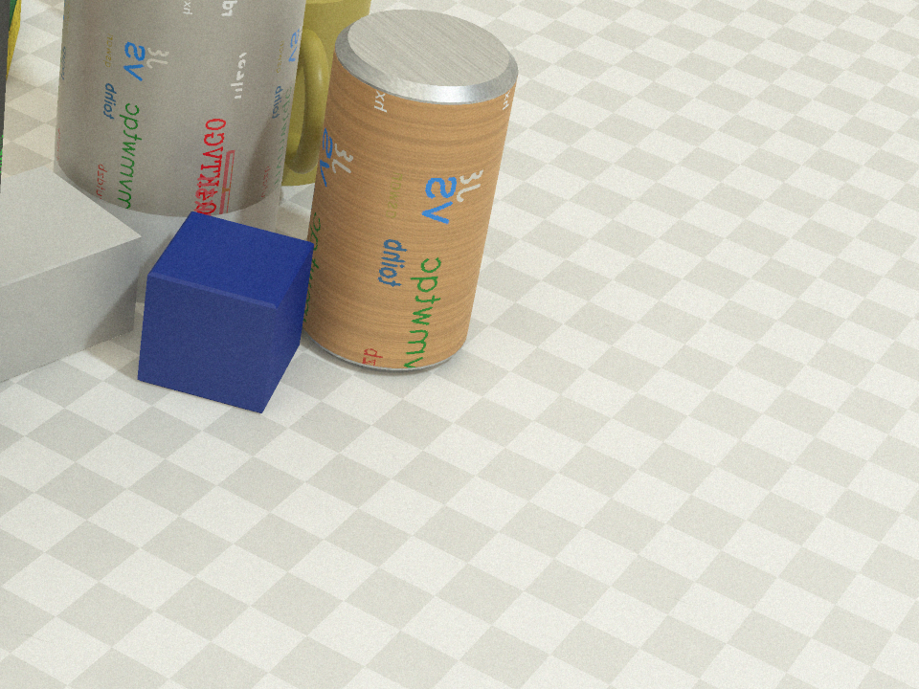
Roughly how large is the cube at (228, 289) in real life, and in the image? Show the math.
Real span ≈ 6.5 cm
Endpoints: (200, 396), (245, 225)
Apparent span = sqrt((245 - 200)^2 + (396 - 225)^2) = 177 px
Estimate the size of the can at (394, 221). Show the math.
Real span ≈ 13.3 cm
Endpoints: (366, 368), (435, 13)
Apparent span = sqrt((435 - 366)^2 + (368 - 13)^2) = 362 px
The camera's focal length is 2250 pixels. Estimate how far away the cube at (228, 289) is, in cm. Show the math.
Distance from the camera = focal length * real span / apparent span = 2250 * 6.5 / 177 = 82.6 cm
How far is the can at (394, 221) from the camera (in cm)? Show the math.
Distance from the camera = focal length * real span / apparent span = 2250 * 13.3 / 362 = 82.7 cm
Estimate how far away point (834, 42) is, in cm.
114.7
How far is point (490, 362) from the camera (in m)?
0.86
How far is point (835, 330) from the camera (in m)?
0.92
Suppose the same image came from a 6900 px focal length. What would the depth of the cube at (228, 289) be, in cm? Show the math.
Distance from the camera = focal length * real span / apparent span = 6900 * 6.5 / 177 = 253.4 cm
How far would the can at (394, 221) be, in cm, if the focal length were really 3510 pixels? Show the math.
Distance from the camera = focal length * real span / apparent span = 3510 * 13.3 / 362 = 129.0 cm
